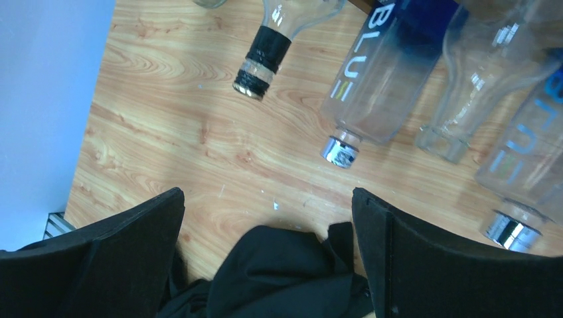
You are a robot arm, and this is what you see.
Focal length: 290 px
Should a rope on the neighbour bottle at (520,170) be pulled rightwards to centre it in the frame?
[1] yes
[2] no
2
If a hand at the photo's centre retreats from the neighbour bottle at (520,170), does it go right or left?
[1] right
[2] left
2
